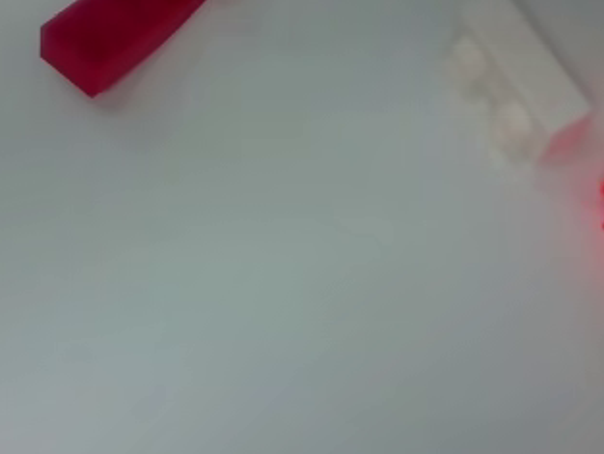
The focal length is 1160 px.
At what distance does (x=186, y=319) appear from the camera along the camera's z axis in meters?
0.22

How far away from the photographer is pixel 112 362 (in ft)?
0.72

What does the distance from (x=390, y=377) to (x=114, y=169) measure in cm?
6.8

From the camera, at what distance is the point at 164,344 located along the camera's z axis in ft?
0.72

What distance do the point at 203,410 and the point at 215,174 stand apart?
1.86 inches

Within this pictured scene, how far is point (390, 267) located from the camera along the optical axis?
0.23m

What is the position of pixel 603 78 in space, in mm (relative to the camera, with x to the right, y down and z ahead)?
(59, -30, 241)

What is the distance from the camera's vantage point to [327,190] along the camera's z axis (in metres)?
0.23

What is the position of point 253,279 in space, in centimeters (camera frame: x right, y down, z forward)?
(-0.9, 1.0, 22.6)

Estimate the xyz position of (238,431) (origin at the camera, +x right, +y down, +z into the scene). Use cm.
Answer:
(-1.2, 3.8, 21.6)

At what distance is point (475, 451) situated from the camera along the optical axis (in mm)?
217

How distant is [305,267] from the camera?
227mm

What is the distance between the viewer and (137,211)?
0.751 feet

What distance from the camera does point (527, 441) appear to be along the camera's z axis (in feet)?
0.71

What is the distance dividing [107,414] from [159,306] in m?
0.02

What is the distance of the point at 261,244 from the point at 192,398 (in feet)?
0.11

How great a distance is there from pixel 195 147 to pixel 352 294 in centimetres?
4.3

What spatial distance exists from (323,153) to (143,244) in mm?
40
